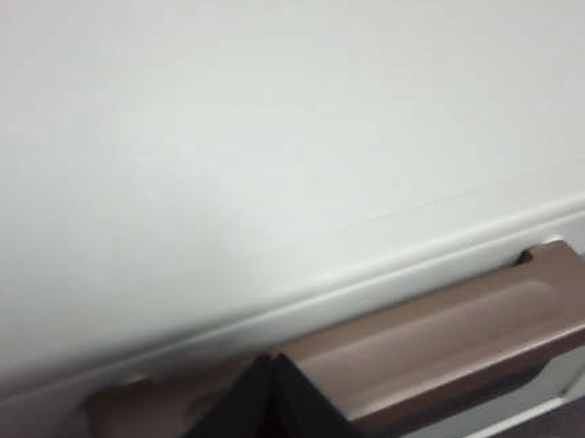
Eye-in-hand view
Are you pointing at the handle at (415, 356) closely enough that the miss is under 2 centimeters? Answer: No.
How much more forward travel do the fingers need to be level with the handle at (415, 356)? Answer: Approx. 2.1 centimeters.
